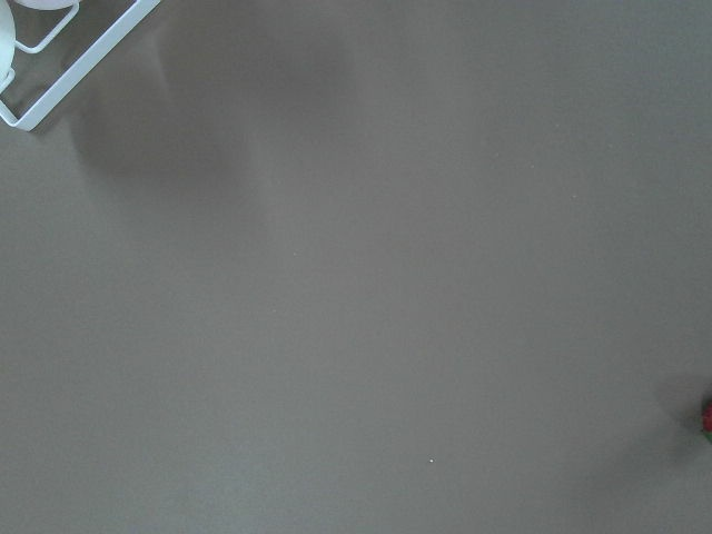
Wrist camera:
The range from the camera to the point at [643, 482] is 12 in.
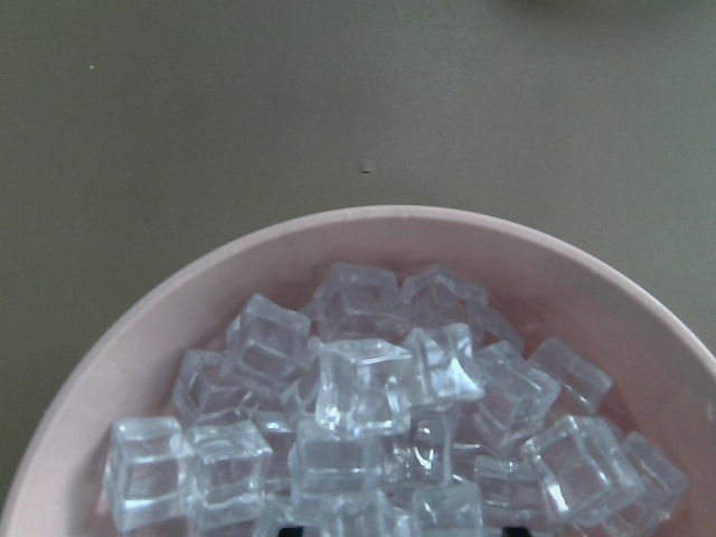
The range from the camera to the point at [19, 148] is 10 in.
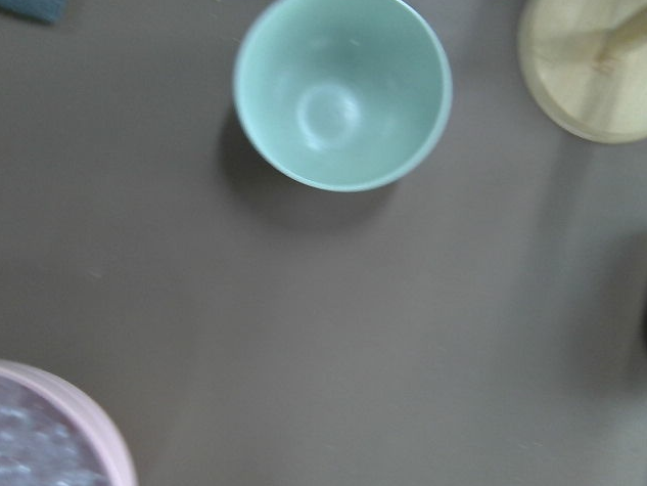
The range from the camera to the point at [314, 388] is 13 in.
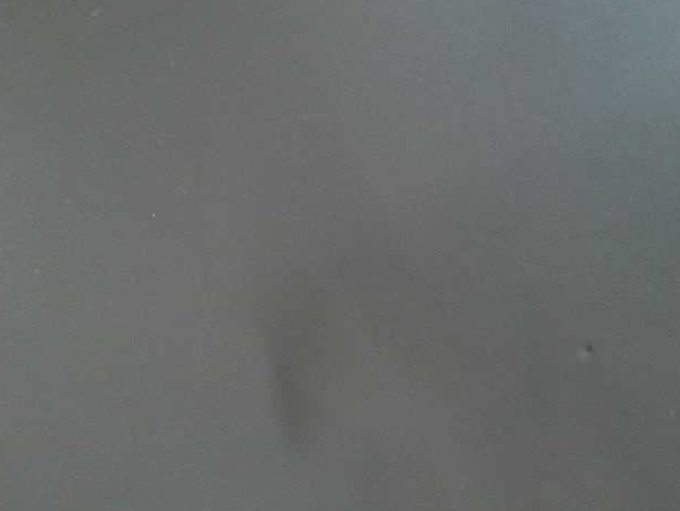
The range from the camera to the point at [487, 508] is 7 in.
